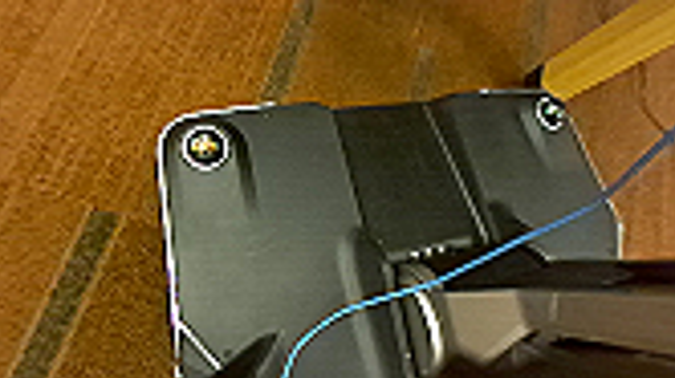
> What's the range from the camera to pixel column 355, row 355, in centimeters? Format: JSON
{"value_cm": 39}
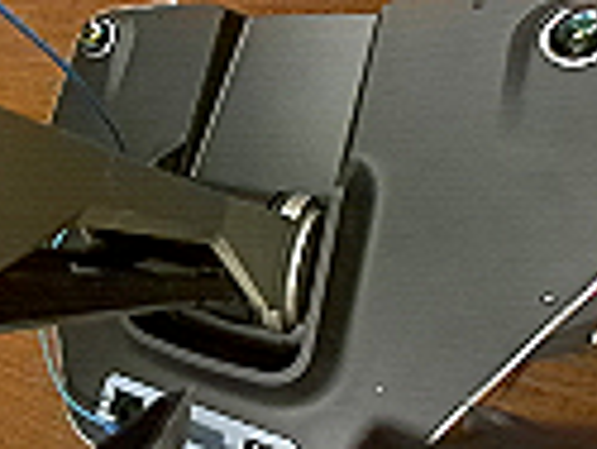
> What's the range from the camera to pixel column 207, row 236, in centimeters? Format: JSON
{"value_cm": 26}
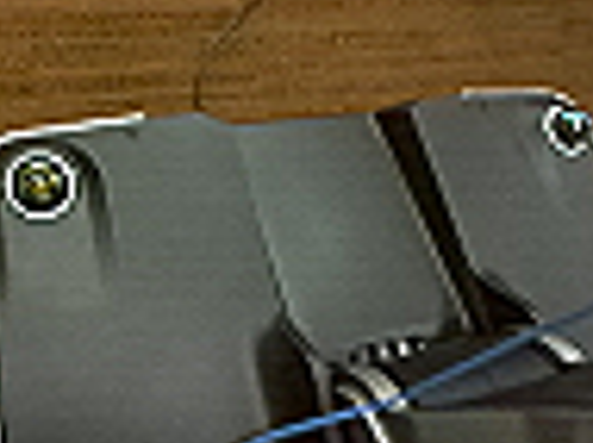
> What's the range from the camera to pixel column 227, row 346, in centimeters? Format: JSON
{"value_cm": 43}
